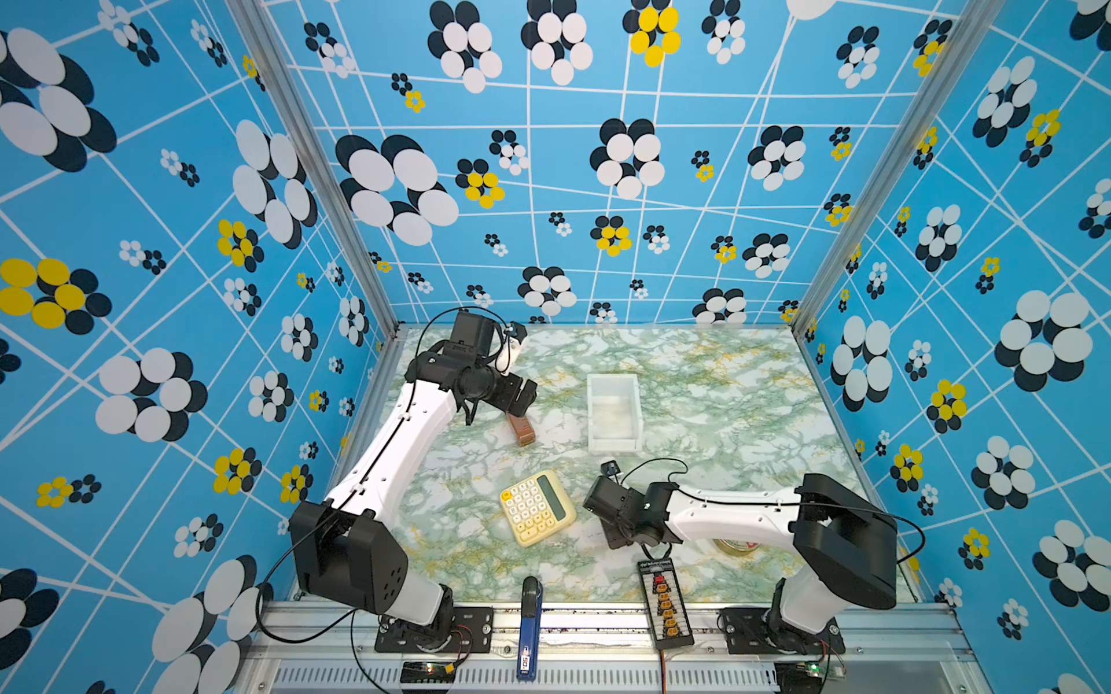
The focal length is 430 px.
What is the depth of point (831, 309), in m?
1.124
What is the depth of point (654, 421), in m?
1.028
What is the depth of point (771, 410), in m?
1.041
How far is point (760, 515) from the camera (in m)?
0.498
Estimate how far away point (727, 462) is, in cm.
95.8
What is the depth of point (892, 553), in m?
0.463
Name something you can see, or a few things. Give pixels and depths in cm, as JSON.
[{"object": "blue black utility knife", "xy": [532, 588], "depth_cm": 75.4}, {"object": "black remote with orange buttons", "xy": [666, 608], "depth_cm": 75.4}, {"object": "yellow calculator", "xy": [536, 508], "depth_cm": 86.9}]
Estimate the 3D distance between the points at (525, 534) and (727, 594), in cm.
39.3
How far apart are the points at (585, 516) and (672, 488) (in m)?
0.317
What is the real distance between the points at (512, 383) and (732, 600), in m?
0.570
